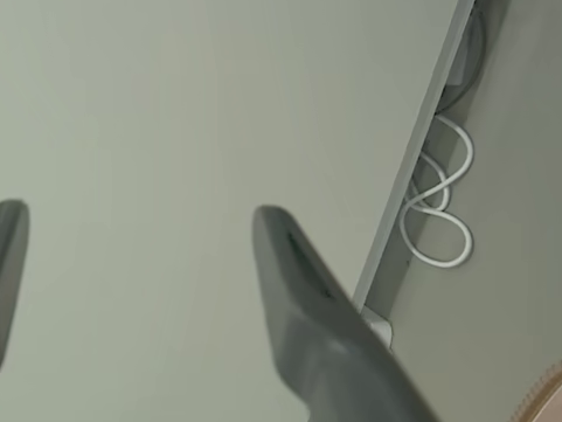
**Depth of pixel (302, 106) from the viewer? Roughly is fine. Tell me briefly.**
Roughly 735mm.

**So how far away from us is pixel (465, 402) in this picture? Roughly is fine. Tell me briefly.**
Depth: 788mm.

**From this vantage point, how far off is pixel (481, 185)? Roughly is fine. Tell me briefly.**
Approximately 791mm.

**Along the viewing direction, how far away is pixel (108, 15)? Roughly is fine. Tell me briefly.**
Estimated at 614mm.

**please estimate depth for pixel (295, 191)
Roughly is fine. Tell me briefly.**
Close to 791mm.

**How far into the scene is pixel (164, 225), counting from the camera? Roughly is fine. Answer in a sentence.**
I'd estimate 761mm.

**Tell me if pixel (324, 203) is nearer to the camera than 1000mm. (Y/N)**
Y.

